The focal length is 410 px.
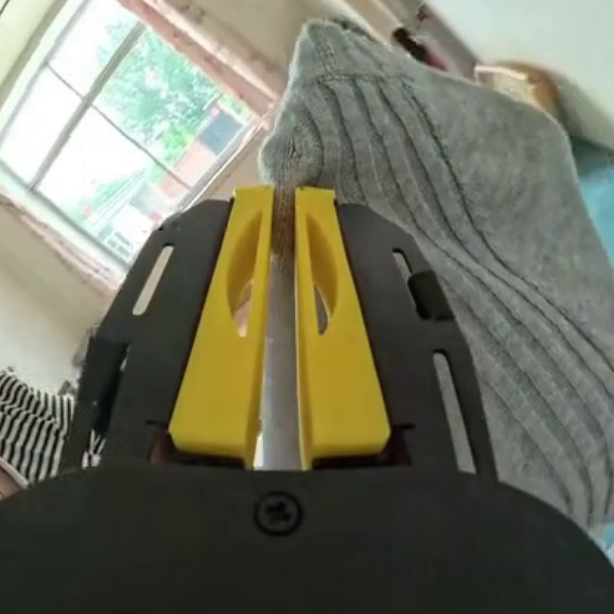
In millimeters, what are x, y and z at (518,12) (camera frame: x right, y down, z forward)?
(636, -789, 886)

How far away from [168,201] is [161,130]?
86.8 centimetres

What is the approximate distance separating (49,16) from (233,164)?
2704 millimetres

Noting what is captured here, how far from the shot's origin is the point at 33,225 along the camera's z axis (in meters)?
4.494

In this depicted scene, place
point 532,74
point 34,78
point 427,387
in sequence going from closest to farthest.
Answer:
point 427,387 → point 532,74 → point 34,78

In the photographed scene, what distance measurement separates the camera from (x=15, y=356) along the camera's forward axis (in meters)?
4.340

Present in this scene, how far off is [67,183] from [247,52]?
113.76 inches

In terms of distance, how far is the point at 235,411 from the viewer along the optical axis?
6.9cm

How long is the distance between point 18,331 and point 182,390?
572.4 cm

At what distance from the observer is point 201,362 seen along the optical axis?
0.243 ft

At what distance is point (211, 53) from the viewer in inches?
139.24

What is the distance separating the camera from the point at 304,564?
0.050m

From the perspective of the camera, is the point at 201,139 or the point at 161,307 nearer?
the point at 161,307

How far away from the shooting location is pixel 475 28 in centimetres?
120.2

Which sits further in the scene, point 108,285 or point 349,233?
point 108,285

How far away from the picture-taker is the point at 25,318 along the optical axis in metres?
4.680

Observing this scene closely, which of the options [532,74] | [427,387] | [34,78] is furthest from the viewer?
[34,78]

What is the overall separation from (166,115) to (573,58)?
422.6 cm

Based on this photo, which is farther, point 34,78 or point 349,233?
point 34,78

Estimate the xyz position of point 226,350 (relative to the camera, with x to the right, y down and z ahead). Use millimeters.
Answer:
(-15, 8, 76)

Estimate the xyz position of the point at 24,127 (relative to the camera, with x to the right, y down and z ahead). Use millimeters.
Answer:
(-3602, -2067, 4102)

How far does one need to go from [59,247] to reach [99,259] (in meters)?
0.546

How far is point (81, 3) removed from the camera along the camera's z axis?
3226mm
